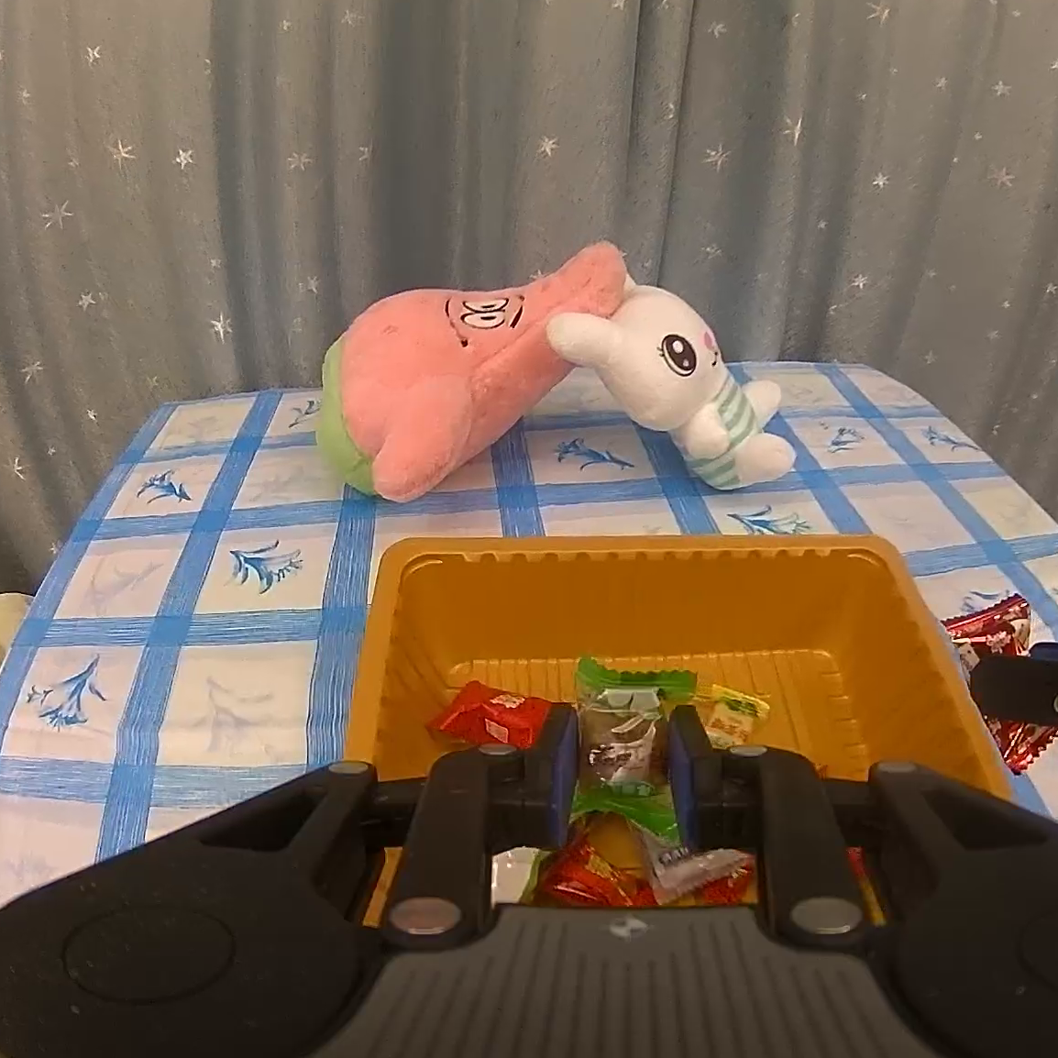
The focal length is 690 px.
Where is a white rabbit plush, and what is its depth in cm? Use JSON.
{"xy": [656, 360], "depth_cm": 41.8}
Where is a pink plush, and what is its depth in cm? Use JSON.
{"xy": [433, 372], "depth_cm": 41.3}
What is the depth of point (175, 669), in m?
0.328
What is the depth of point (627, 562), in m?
0.339
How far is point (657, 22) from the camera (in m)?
0.471
